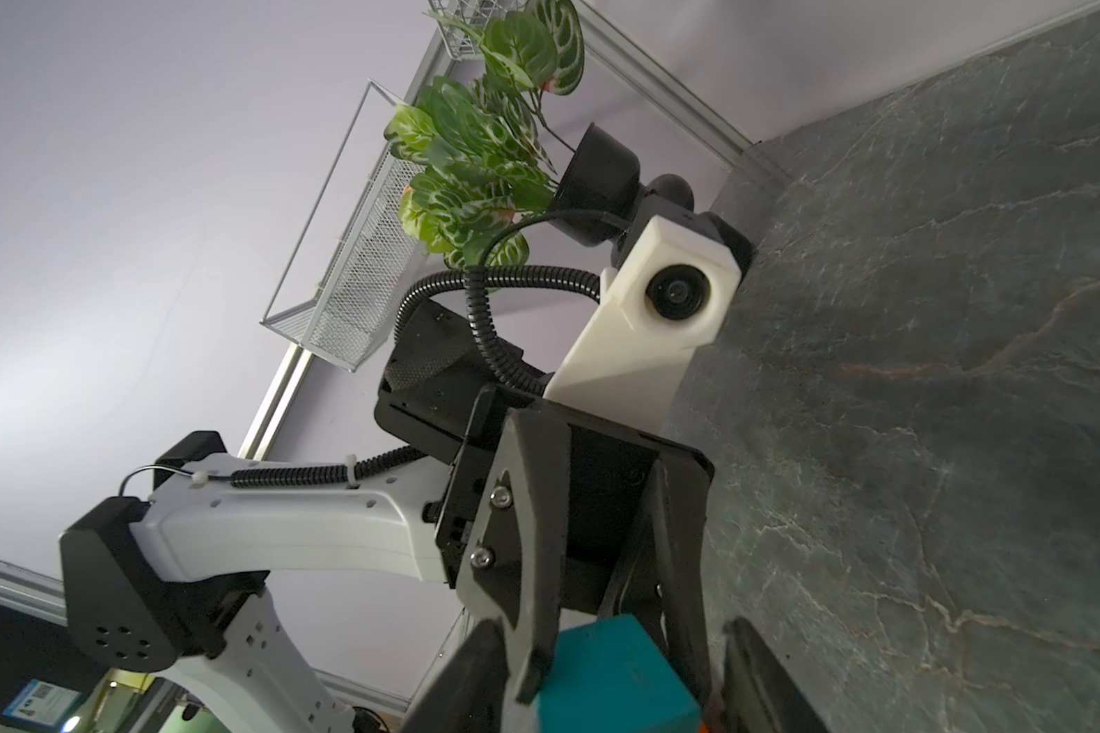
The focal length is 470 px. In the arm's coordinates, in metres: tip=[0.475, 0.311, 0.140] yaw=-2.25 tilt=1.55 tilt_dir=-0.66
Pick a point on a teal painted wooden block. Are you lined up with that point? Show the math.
Teal painted wooden block: pixel (615, 706)
Going straight down, the gripper lands: below the picture
Gap right in the picture ≈ -0.005 m
Gap up in the picture ≈ -0.007 m (measured parallel to the ground, though from here the point appears above the landing spot)
Picture right, in the arm's axes = (cos(yaw), sin(yaw)) = (cos(-2.25), sin(-2.25)) = (-0.628, -0.778)
Picture up, in the arm's axes = (-sin(yaw), cos(yaw)) = (0.778, -0.628)
Move = gap right × picture right + gap up × picture up = -0.005 × (-0.628, -0.778) + (-0.007) × (0.778, -0.628) = (-0.002, 0.008) m
Goal = tip + move = (0.475, 0.311) + (-0.002, 0.008) = (0.473, 0.319) m
Length of the move = √((-0.002)² + 0.008²) = 0.008 m
Lined up (within 0.02 m)? 0.008 < 0.02, so yes
